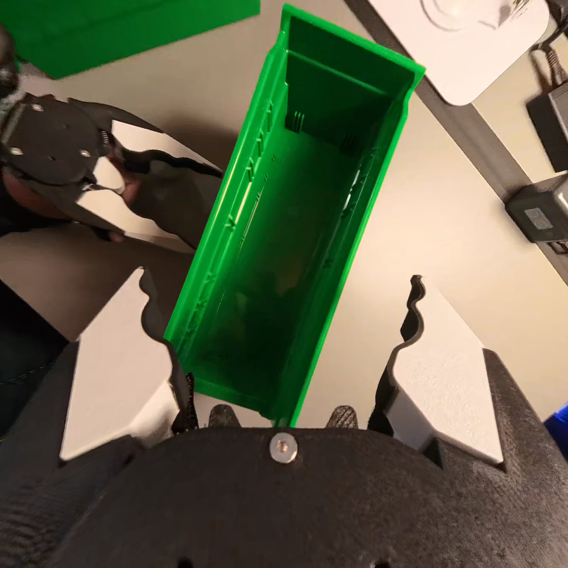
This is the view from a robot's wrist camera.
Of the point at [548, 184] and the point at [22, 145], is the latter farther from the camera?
no
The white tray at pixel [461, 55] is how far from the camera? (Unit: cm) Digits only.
31
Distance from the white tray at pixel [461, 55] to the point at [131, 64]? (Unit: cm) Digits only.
42
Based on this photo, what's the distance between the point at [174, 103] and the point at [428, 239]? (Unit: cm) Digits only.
38
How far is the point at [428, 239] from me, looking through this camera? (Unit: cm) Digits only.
33
